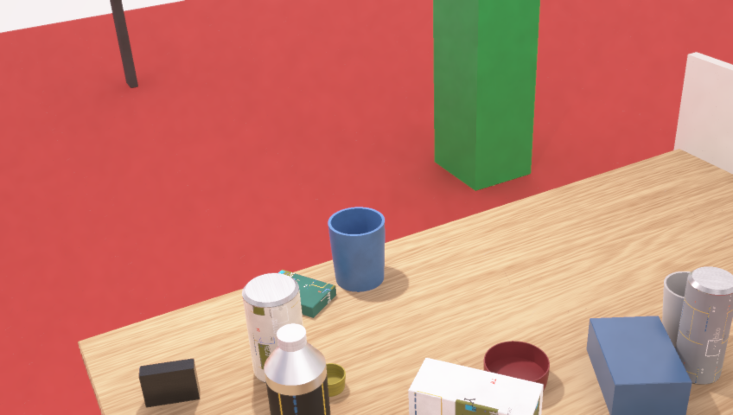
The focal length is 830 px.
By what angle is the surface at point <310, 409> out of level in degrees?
90 deg

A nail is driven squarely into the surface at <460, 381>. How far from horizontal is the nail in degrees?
90 deg

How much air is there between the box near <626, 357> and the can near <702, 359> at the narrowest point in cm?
1 cm

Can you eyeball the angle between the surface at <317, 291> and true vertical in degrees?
90 deg

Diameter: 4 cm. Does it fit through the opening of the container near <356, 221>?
Yes

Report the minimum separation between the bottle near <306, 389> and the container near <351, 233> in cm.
23 cm

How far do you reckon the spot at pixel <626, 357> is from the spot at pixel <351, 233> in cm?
42 cm

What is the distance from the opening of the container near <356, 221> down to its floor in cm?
9 cm

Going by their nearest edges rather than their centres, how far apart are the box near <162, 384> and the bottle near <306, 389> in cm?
11 cm

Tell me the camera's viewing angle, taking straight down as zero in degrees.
61 deg

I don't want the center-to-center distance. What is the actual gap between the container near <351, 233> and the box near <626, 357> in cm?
29 cm

